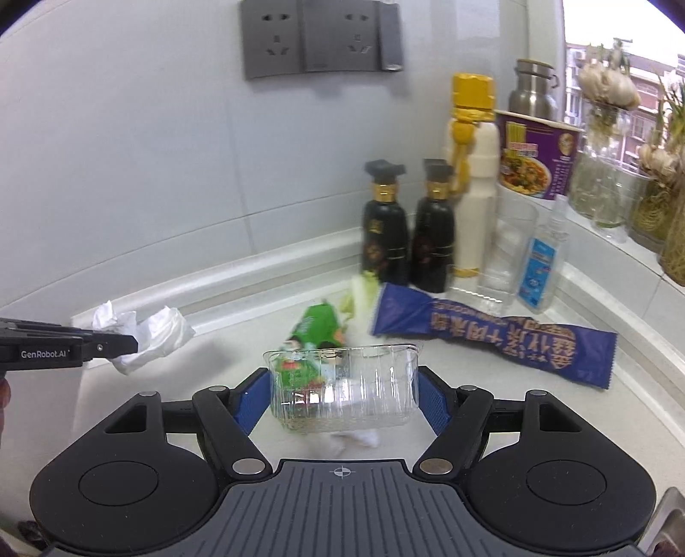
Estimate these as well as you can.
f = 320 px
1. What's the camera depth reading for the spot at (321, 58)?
Approx. 25.3 cm.
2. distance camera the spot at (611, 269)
Approx. 25.4 cm.
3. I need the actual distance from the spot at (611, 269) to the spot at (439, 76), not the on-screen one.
Approx. 30.0 cm.
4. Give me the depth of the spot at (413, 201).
Approx. 39.7 cm.
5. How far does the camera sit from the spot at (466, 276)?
Approx. 38.9 cm.
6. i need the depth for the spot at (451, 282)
Approx. 37.5 cm.
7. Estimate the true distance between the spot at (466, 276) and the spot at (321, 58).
Approx. 30.6 cm.
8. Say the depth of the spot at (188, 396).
Approx. 27.1 cm.
